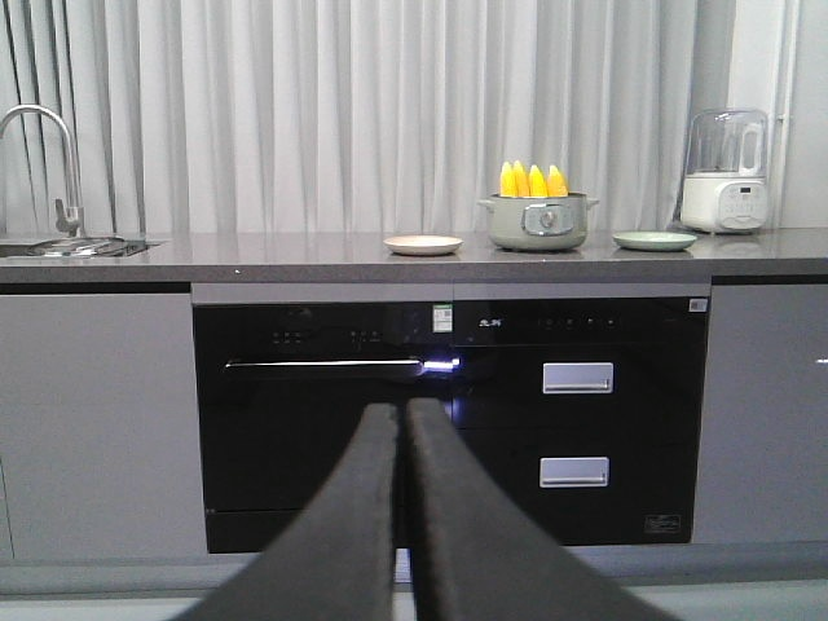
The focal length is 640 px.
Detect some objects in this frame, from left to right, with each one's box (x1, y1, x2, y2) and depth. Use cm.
- chrome faucet: [0, 104, 85, 237]; 195.4 cm
- white curtain: [0, 0, 697, 234]; 198.0 cm
- black oven: [194, 296, 708, 552]; 146.8 cm
- metal cooking pot: [479, 193, 598, 250]; 154.3 cm
- yellow corn cob: [499, 162, 518, 197]; 164.8 cm

